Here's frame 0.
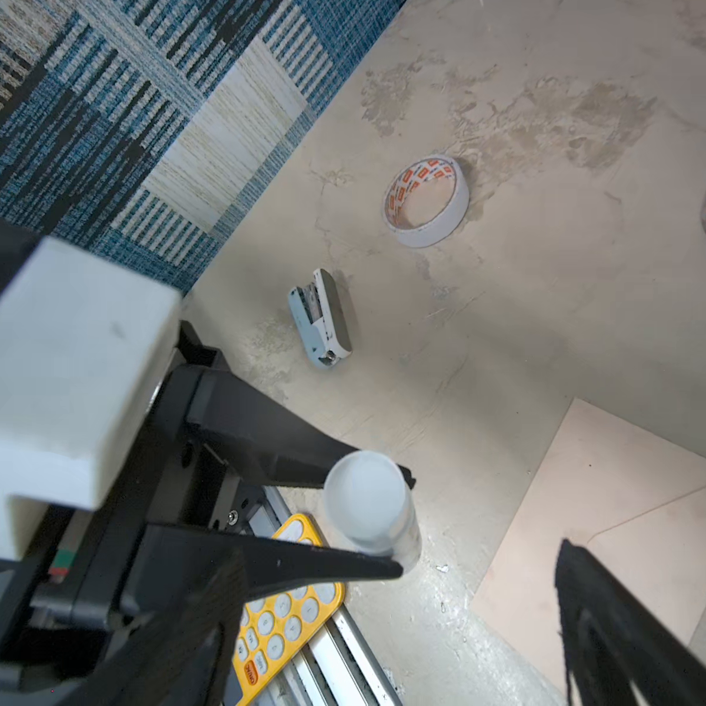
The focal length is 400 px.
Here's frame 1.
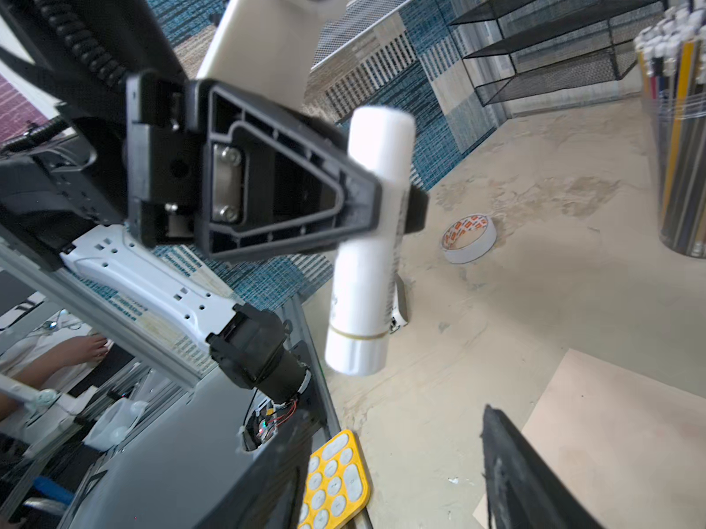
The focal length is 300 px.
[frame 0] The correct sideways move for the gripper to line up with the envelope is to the right.
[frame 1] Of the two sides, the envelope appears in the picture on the right.
